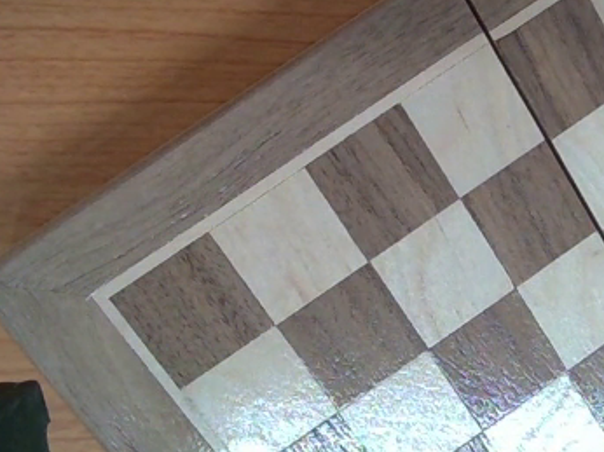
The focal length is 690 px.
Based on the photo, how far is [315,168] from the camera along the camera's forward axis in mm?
175

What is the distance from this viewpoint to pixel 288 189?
6.91 inches

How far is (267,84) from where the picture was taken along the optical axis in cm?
17.1

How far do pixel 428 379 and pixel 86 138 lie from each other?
0.12 m

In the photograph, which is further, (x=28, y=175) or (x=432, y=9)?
(x=28, y=175)

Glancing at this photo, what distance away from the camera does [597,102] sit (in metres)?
0.18

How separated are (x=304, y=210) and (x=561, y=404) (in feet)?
0.31

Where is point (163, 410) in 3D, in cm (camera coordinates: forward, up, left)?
(18.4, -4.8, 3.6)

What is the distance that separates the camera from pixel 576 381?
194mm

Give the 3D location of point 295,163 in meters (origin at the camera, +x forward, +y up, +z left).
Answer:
(0.174, 0.016, 0.001)

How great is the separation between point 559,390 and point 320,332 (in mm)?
72

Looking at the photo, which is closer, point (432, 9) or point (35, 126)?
point (432, 9)

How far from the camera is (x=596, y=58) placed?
17.6 cm

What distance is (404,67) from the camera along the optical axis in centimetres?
17.2

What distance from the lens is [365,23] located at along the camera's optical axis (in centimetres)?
16.9

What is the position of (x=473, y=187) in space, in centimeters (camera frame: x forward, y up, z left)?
(18.0, 1.0, -4.6)

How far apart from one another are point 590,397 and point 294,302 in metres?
0.09

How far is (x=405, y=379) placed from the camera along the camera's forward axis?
0.19 m

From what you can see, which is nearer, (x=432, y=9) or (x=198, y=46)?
(x=432, y=9)

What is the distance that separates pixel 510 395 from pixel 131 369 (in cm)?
10.4

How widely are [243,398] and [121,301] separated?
0.135 ft
